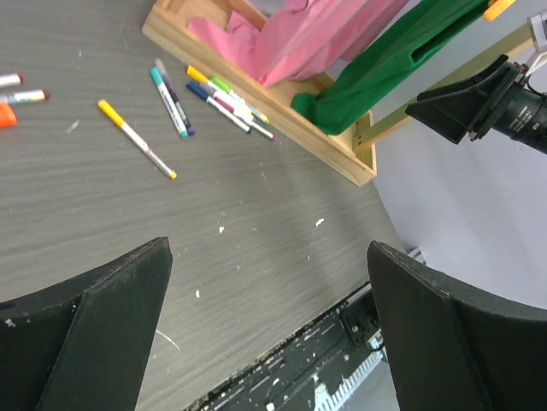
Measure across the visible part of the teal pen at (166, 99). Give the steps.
Real size ≈ 12.6 cm
Endpoints: (152, 68), (184, 136)
Apparent size = √((184 − 152)² + (136 − 68)²) = 75 px
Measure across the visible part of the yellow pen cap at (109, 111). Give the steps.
Real size ≈ 4.4 cm
Endpoints: (99, 101), (122, 124)
Apparent size = √((122 − 99)² + (124 − 101)²) = 33 px
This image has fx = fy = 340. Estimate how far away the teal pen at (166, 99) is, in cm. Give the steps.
Depth = focal length × real size / apparent size = 340 × 12.6 / 75 = 57.1 cm
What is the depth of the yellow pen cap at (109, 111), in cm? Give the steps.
Depth = focal length × real size / apparent size = 340 × 4.4 / 33 = 45.3 cm
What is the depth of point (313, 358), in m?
0.54
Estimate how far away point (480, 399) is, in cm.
7.3
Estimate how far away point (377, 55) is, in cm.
73.7
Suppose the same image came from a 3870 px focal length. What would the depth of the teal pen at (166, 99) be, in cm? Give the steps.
Depth = focal length × real size / apparent size = 3870 × 12.6 / 75 = 650.2 cm
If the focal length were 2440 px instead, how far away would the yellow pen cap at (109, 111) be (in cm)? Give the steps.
Depth = focal length × real size / apparent size = 2440 × 4.4 / 33 = 325.3 cm
